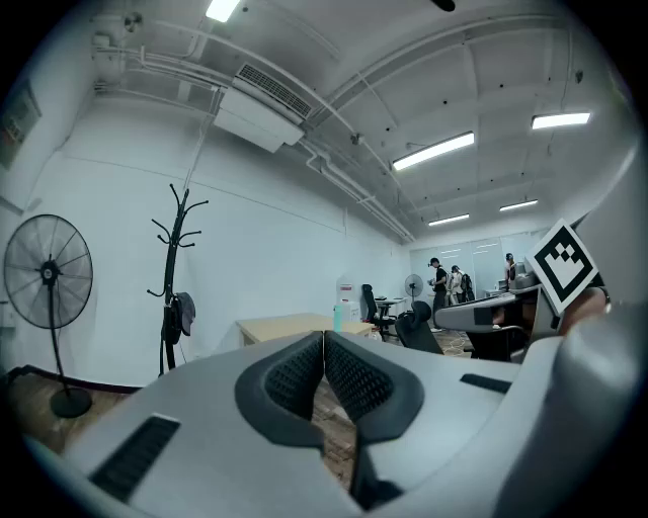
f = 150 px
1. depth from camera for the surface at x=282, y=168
about 2402mm
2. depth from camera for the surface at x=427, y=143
about 2422mm
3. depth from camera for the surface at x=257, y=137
about 1741mm
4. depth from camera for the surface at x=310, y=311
about 2363mm
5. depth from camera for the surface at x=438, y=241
about 5315mm
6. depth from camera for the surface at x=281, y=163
about 2392mm
